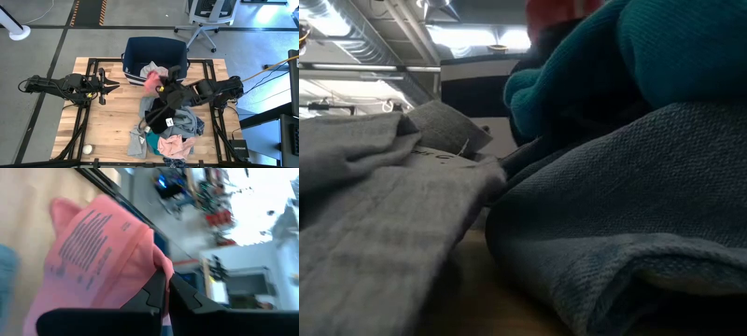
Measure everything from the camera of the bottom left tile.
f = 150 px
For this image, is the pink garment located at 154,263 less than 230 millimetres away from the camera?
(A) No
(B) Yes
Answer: B
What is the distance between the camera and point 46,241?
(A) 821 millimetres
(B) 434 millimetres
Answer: B
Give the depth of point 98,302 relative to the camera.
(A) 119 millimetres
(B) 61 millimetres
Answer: A
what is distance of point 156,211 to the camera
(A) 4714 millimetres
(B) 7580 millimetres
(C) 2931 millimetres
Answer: C
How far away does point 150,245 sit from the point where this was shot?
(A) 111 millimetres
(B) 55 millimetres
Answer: A
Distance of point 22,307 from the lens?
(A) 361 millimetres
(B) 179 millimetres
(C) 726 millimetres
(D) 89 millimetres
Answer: A
